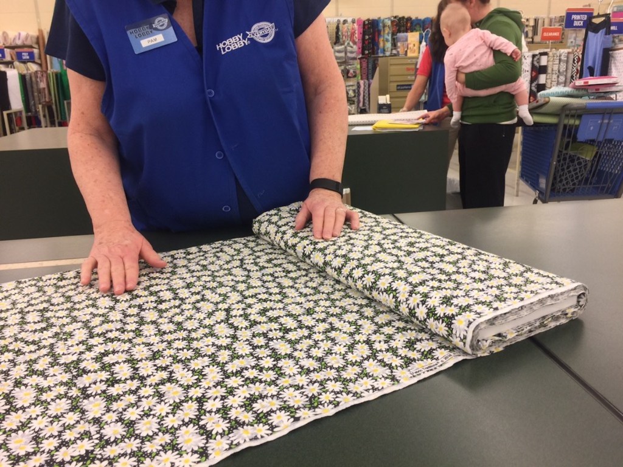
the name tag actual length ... 7 centimetres
